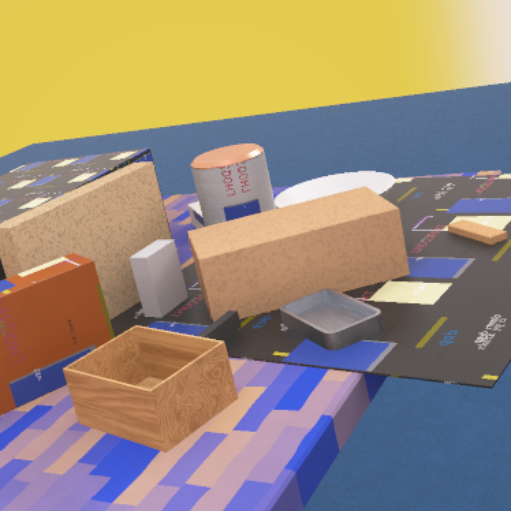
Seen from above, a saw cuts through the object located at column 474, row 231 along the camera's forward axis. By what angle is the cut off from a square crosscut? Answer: 65°
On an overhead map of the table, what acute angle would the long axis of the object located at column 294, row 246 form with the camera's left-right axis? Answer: 11°
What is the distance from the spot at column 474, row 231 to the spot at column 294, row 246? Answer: 0.182 m
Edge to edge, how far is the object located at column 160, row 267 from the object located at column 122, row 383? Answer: 0.111 m
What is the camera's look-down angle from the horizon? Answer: 19°
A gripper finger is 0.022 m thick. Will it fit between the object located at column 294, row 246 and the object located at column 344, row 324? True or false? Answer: false
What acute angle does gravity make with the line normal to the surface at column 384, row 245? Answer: 90°
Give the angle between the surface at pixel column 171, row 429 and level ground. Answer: 90°
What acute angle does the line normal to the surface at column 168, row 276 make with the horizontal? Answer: 0°
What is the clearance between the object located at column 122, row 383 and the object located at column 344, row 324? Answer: 0.082 m
